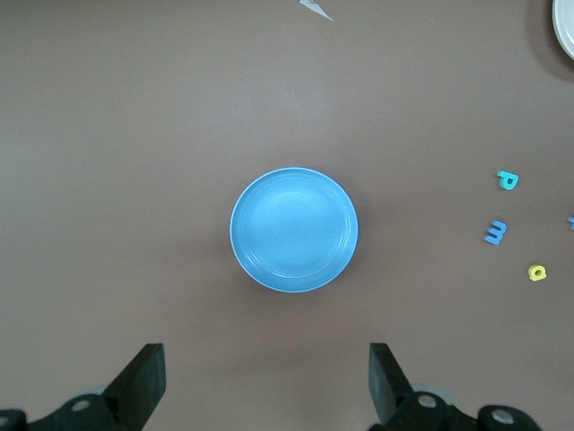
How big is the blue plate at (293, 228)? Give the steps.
True size ≈ 19.6 cm
Edges: (230, 230), (357, 230)
Apparent size = 357 - 230 = 127 px
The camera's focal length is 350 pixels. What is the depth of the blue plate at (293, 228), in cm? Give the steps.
Depth = focal length * true size / apparent size = 350 * 19.6 / 127 = 54.0 cm
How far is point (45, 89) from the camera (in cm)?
51.5
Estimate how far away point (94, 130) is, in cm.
52.7
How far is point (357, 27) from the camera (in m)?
0.51
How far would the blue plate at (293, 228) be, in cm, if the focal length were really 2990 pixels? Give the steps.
Depth = focal length * true size / apparent size = 2990 * 19.6 / 127 = 461.4 cm
